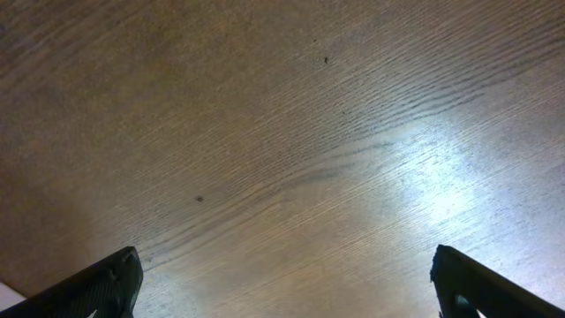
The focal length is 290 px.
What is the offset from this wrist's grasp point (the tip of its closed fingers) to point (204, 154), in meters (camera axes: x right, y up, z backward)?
(-0.057, 0.038, -0.124)

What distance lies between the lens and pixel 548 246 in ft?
0.959

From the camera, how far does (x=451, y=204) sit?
0.852ft

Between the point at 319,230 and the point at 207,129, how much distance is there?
0.434 ft

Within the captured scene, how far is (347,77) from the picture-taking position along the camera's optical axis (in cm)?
20.6

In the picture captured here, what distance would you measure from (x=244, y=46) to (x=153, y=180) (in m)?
0.124

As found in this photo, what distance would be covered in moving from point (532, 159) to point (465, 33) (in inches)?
5.33

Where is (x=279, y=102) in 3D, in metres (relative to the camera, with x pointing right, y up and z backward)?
(0.000, 0.040, -0.209)

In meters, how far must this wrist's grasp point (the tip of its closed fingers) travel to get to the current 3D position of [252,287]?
0.206

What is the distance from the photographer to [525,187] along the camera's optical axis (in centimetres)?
26.0

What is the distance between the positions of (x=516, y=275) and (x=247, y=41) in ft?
1.184

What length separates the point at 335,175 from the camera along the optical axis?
0.776ft

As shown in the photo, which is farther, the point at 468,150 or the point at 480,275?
the point at 468,150

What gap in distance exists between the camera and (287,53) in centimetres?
19.6

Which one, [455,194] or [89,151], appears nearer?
[89,151]

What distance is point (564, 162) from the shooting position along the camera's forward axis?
0.253 metres

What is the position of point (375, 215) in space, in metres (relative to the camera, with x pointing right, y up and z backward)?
(0.086, -0.051, -0.256)

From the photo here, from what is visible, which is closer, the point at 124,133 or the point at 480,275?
the point at 480,275

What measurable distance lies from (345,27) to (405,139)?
0.326 ft

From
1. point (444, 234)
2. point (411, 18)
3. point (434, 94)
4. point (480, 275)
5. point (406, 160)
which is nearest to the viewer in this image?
point (480, 275)

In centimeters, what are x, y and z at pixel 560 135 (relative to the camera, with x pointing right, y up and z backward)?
(23.8, 1.9, -24.2)

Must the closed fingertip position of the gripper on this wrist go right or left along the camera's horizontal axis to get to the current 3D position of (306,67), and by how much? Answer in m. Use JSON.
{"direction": "right", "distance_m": 0.019}

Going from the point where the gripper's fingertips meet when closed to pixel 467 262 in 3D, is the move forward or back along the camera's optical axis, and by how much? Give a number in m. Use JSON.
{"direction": "back", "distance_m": 0.017}

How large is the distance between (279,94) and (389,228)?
161 millimetres

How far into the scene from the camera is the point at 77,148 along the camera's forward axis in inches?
8.20

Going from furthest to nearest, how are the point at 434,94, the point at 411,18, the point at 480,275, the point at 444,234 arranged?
the point at 444,234 > the point at 434,94 > the point at 411,18 > the point at 480,275

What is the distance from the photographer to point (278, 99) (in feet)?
0.681
